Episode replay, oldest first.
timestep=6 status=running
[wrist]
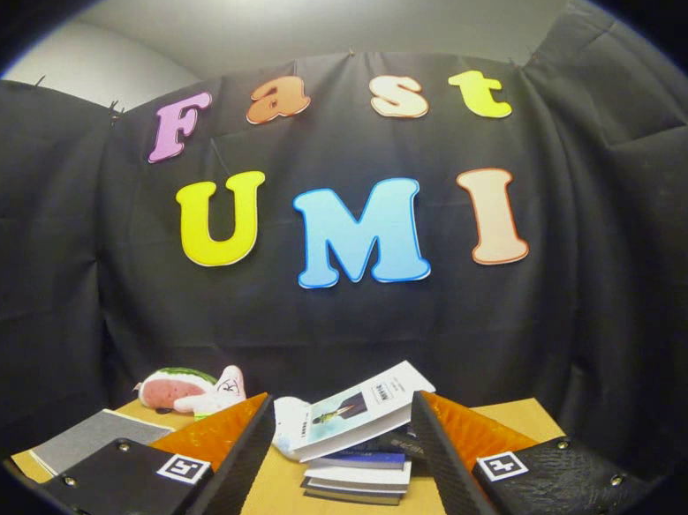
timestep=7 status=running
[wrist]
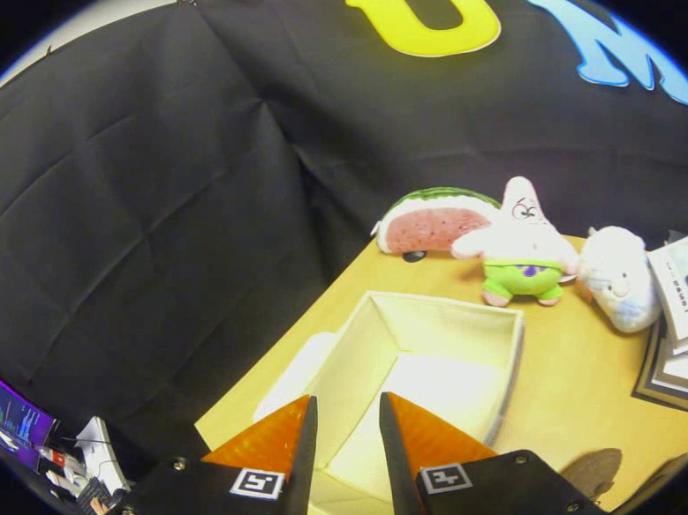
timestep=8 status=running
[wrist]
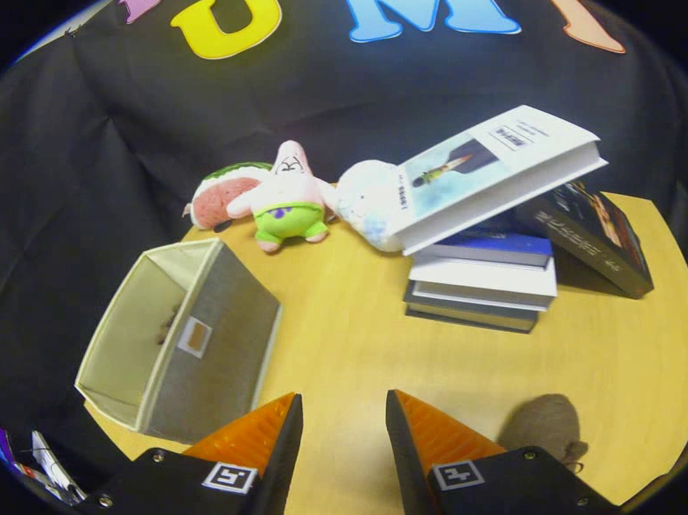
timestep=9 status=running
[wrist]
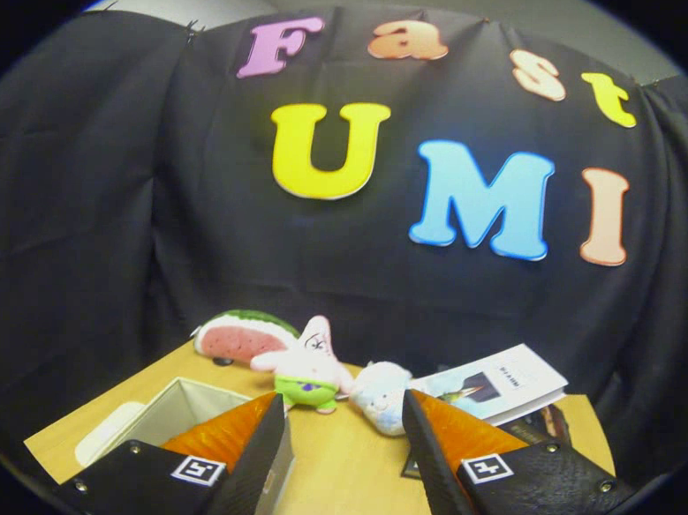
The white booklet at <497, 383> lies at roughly 38.1 centimetres from the camera.
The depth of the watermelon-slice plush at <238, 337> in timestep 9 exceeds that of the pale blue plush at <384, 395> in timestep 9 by 16.7 centimetres.
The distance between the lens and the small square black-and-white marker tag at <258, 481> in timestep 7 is 5.6 centimetres.
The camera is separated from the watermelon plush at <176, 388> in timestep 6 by 60.9 centimetres.
